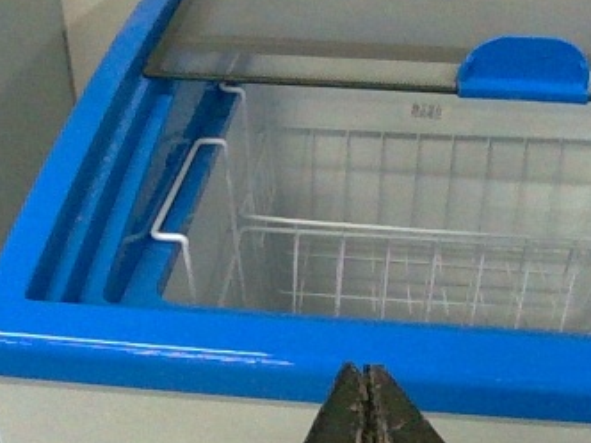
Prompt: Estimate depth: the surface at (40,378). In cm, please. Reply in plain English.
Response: 28.4 centimeters from the camera.

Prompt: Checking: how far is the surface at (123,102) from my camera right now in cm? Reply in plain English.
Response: It's roughly 41.5 centimeters from the lens.

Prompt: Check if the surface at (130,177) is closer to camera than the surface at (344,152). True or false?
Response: true

